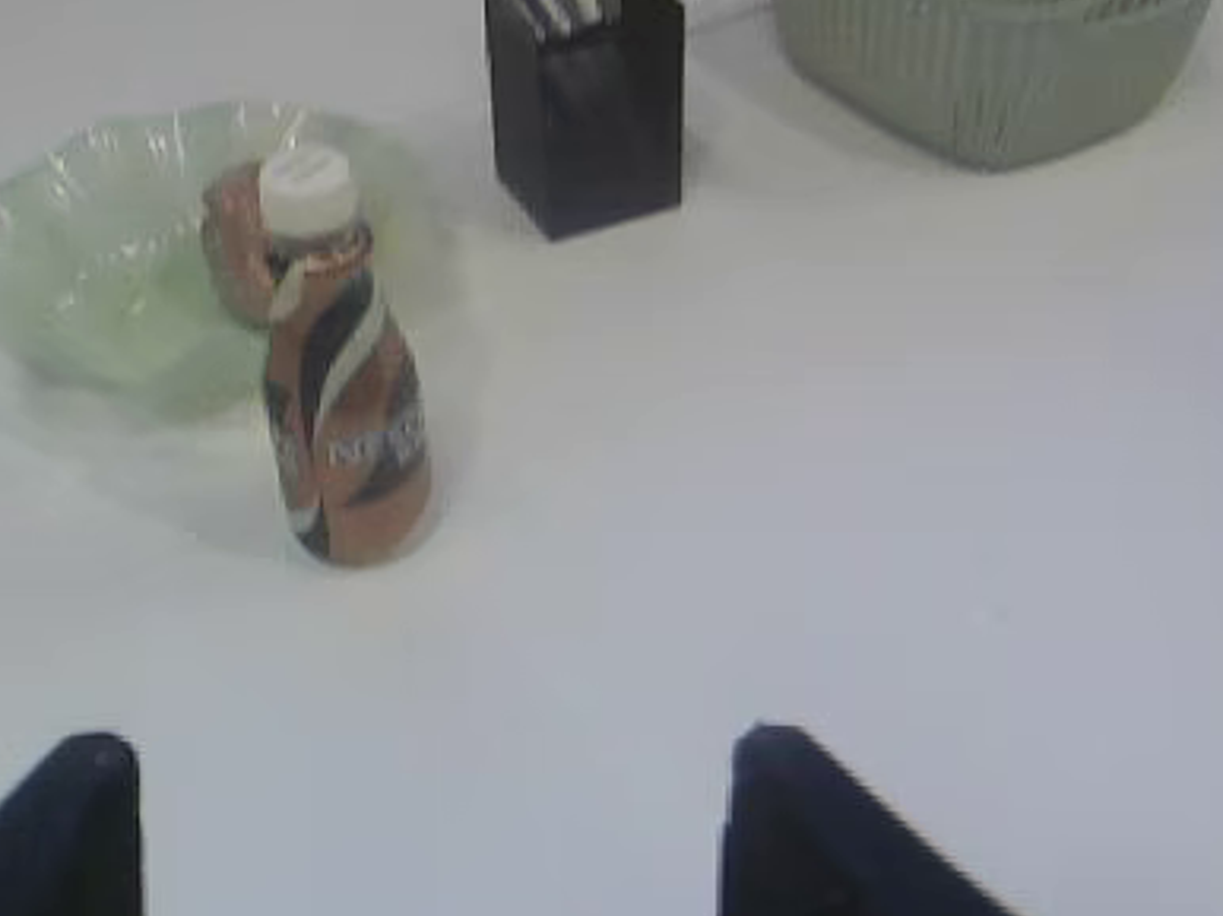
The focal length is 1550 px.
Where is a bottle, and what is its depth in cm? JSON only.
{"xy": [346, 419], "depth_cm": 54.4}
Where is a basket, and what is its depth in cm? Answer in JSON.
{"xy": [980, 23], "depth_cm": 70.8}
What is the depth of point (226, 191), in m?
0.70
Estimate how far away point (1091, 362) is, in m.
0.65
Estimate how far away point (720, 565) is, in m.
0.58
